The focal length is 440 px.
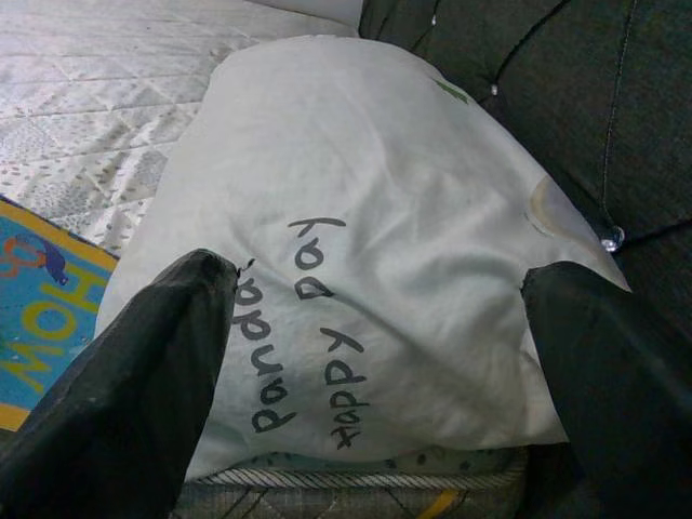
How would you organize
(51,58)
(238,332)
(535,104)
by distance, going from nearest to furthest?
(238,332) < (535,104) < (51,58)

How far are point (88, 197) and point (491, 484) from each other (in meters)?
0.45

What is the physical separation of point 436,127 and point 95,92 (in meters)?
0.53

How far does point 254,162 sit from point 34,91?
47.8 cm

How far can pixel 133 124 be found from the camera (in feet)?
1.90

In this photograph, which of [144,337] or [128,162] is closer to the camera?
[144,337]

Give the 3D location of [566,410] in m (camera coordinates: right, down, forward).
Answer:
(0.042, 0.030, 0.084)

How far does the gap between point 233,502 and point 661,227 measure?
313 mm

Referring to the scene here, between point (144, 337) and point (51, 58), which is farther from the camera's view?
point (51, 58)

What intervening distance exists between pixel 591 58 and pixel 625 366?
0.35m

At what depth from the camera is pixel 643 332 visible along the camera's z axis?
67 millimetres

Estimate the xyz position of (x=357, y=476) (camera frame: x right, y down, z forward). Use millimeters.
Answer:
(6, 145, 286)

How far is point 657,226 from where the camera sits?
26.7cm

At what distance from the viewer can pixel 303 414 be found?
0.805ft

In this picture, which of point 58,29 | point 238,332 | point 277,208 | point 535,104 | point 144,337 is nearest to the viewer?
point 144,337

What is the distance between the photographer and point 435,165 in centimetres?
29.3

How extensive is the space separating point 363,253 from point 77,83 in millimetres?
603

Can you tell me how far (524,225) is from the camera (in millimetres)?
263

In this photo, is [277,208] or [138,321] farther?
[277,208]

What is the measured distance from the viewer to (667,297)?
0.838ft

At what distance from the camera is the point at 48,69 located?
636mm

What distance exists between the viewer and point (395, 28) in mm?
862

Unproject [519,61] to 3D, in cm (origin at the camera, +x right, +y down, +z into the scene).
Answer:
(16.9, -19.1, 43.4)
